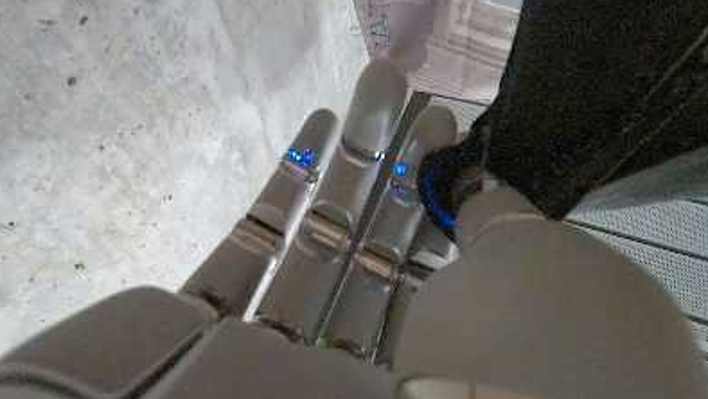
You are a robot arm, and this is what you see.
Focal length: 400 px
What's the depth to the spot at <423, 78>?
777 mm
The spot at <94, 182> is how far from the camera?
466 mm
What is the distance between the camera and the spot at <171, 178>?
574 mm
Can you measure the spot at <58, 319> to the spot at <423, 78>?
663 mm
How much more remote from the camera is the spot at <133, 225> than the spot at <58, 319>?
76 mm
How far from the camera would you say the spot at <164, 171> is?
560 mm
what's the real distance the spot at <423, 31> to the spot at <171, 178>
470 mm
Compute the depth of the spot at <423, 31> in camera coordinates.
727 mm
